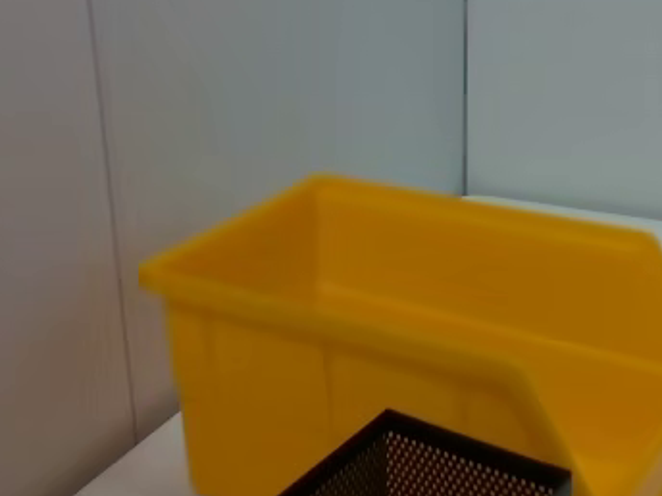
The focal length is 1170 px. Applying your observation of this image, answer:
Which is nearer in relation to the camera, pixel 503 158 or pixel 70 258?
pixel 70 258

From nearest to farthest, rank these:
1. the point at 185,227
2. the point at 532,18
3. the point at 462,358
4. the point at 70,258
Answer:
1. the point at 462,358
2. the point at 70,258
3. the point at 185,227
4. the point at 532,18

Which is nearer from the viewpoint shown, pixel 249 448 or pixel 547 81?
pixel 249 448

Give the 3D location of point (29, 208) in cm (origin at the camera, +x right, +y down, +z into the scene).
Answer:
(-13.0, -1.7, 51.5)

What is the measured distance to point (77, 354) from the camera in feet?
1.837

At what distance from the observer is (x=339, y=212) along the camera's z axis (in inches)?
23.20

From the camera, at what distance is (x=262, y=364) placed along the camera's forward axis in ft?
1.594

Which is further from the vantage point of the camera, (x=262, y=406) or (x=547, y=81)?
(x=547, y=81)

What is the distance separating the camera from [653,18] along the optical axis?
0.801 m

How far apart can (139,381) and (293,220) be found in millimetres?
117

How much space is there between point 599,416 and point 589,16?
1.247ft

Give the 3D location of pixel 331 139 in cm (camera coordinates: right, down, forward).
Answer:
(0.1, -6.8, 72.9)

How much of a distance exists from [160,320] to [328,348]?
0.573ft

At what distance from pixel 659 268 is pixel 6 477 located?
303 millimetres

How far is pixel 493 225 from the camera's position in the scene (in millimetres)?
545

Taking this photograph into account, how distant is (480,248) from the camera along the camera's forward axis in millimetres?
552

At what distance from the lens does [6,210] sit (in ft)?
1.652

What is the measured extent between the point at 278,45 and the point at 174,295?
217mm

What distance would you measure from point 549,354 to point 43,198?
24.0 cm

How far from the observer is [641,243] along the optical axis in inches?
20.08

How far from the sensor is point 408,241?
572 mm

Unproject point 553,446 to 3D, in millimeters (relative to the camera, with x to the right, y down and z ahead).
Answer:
(78, 70, 412)

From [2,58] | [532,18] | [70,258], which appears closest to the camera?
[2,58]
